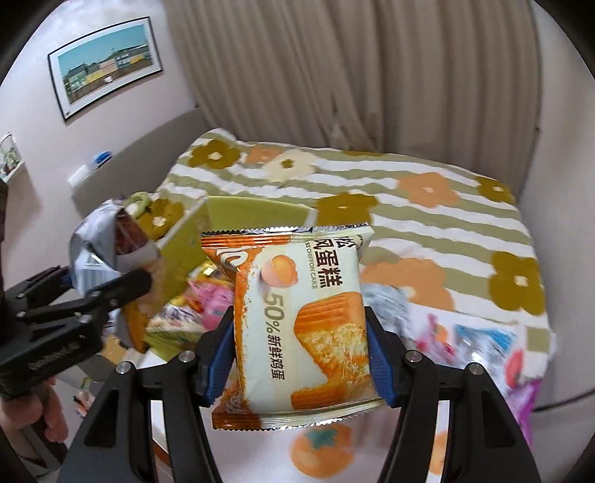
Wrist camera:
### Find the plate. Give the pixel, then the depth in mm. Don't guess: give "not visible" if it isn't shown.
not visible

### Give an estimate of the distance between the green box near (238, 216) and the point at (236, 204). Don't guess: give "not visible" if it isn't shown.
I'd say 23mm.

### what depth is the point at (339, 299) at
Estimated at 95mm.

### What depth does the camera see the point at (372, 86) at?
Around 854mm.

